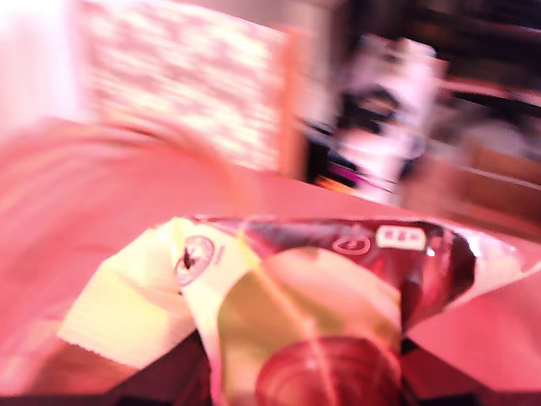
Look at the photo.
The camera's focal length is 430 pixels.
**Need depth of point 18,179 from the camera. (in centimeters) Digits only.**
55.7

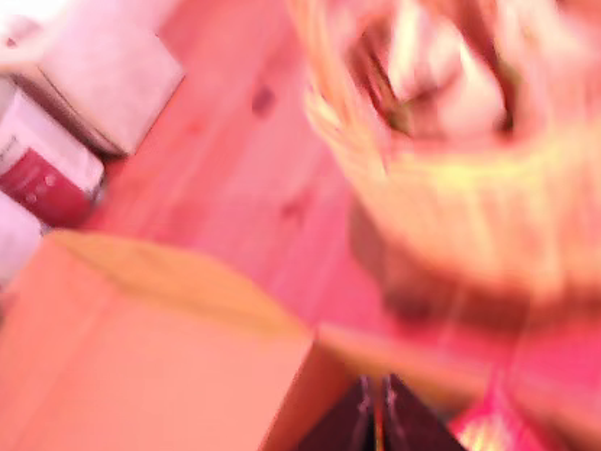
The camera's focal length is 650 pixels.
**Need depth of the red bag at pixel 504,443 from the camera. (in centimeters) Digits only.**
26.5

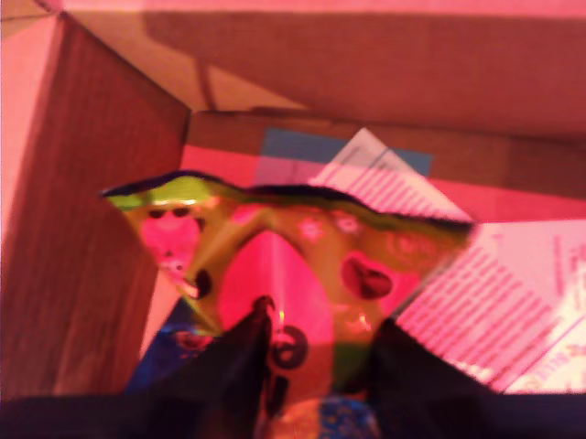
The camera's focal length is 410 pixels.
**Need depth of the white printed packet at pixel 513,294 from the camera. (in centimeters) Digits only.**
12.7

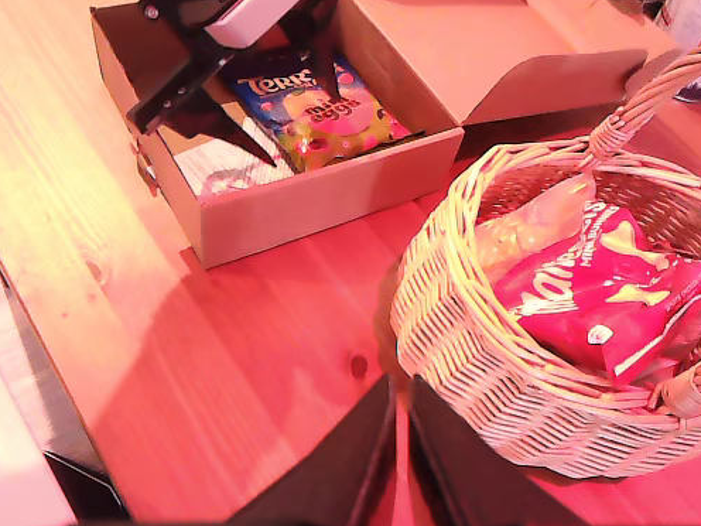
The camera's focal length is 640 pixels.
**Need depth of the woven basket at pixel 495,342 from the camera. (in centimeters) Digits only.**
28.6

